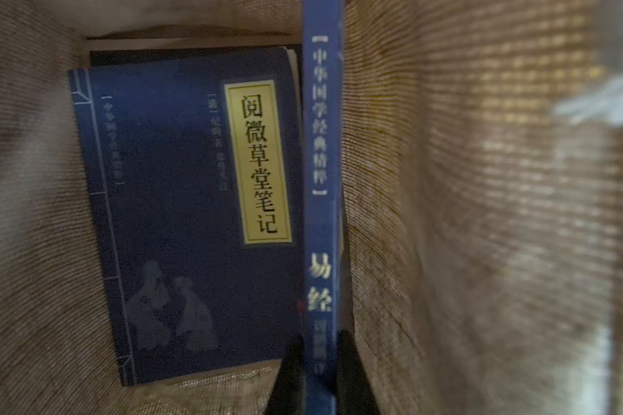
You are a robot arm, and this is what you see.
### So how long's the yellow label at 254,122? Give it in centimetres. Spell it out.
nine centimetres

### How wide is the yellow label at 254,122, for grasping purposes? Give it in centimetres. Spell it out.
three centimetres

